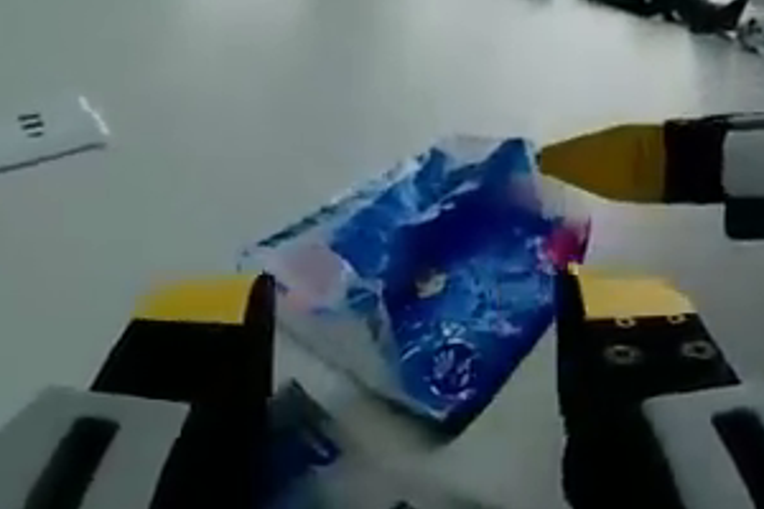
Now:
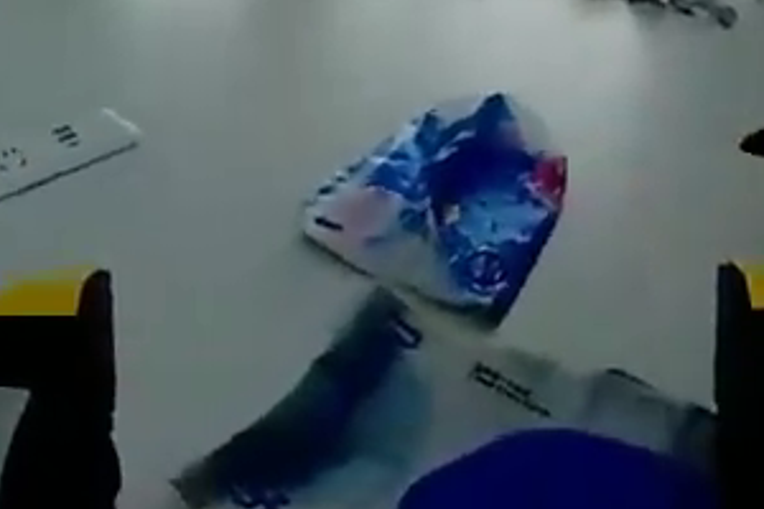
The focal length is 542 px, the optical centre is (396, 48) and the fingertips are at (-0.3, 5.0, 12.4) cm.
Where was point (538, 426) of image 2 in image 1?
out of view
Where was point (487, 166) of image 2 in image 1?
[492, 225]
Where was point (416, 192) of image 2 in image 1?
[375, 266]
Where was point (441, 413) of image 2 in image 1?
out of view
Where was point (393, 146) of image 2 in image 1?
[387, 185]
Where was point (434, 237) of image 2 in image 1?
[384, 329]
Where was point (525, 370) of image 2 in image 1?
out of view
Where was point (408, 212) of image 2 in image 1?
[359, 292]
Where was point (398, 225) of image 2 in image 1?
[347, 303]
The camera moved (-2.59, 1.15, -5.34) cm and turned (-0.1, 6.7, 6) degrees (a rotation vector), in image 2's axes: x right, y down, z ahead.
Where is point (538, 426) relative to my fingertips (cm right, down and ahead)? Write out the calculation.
Match in image 1: out of view, so can't triangulate
Depth ~ 14.0 cm
Right of the camera ~ 4.6 cm
Down from the camera ~ 12.3 cm
Offset = (right, down, depth) - fingertips = (4.6, 12.3, 14.0) - (-0.3, 5.0, 12.4) = (4.9, 7.3, 1.6) cm
Would the fingertips close on that exact spot? no
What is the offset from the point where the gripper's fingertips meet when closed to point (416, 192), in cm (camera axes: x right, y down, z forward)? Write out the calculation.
Match in image 1: (375, 266)
Lens distortion: small
Corrected for the turn = (375, 266) rotated by (0.1, -6.7, -6) degrees = (334, 271)
Parallax in x = 334 - 416 = -82 px
Pixels from centre = 334 - 396 = -62 px
Depth = (focal length * move right - pixels from centre * move ahead) / parallax = (542 * (-2.59) - (-62) * (-5.34)) / (-82) = (-1403.78 - 331.08) / (-82) = -1734.86 / (-82) = 21.2 cm
Right of the camera ~ 0.8 cm
Down from the camera ~ 5.8 cm
Offset = (right, down, depth) - fingertips = (0.8, 5.8, 21.2) - (-0.3, 5.0, 12.4) = (1.1, 0.8, 8.8) cm
Would the fingertips close on that exact spot? no
